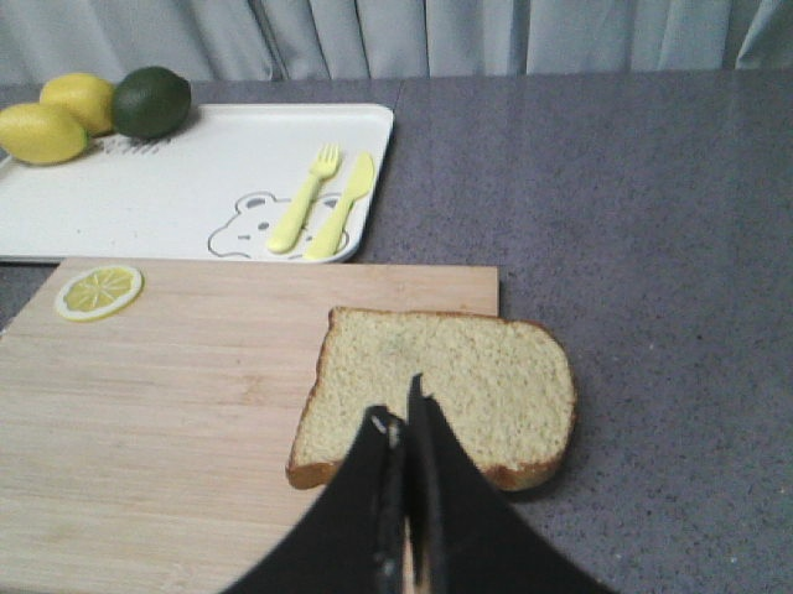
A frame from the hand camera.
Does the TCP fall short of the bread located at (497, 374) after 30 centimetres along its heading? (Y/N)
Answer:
N
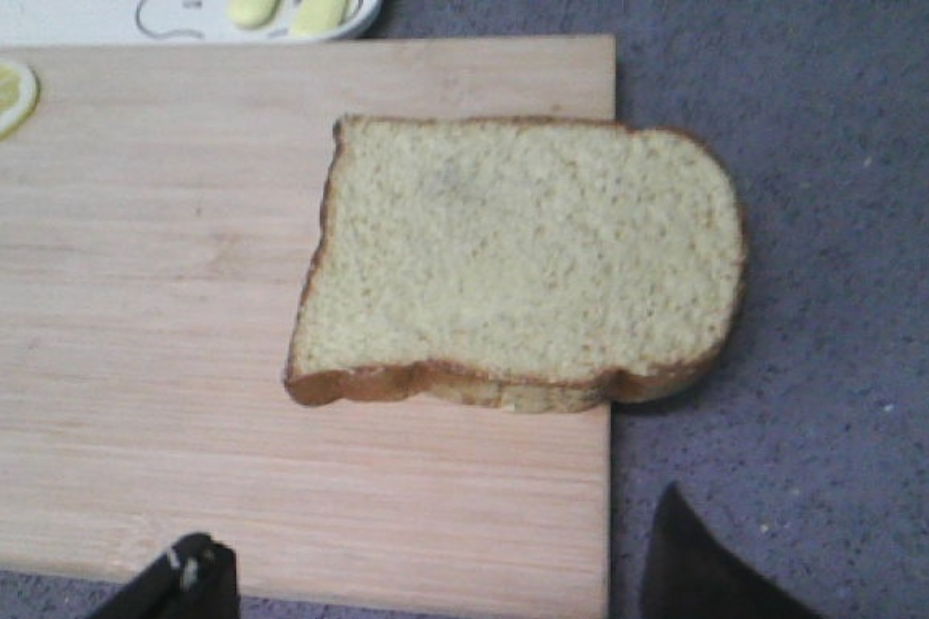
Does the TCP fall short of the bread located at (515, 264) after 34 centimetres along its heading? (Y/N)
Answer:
N
